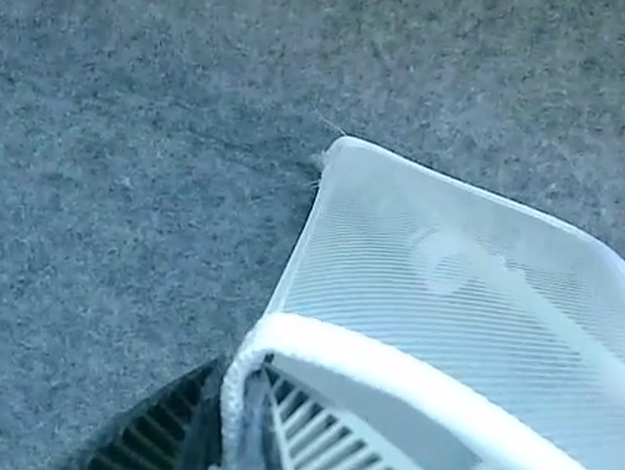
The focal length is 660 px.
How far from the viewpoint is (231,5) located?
1.033 ft

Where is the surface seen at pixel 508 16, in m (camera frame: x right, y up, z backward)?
(0.085, 0.095, -0.310)

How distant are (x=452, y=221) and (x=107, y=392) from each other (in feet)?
0.564

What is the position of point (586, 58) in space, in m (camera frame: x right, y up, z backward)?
(0.118, 0.076, -0.307)

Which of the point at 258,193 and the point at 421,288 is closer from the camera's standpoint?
the point at 421,288

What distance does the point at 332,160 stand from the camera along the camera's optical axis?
30.3 centimetres

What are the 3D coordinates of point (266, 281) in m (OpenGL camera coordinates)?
(-0.021, -0.021, -0.299)

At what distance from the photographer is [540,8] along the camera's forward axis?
0.310m

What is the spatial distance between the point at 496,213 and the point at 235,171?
0.116 m

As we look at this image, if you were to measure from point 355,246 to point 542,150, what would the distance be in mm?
93

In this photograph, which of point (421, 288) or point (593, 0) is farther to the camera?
point (593, 0)

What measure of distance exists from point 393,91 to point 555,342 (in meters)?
0.128

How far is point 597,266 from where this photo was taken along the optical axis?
28.8 cm

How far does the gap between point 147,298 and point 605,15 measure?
237 mm

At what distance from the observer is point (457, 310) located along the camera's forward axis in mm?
267

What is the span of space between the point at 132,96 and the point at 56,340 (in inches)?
4.73

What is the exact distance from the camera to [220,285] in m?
0.300

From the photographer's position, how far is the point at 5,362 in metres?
0.299

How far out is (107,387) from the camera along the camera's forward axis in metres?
0.296

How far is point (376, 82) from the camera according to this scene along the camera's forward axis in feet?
1.012
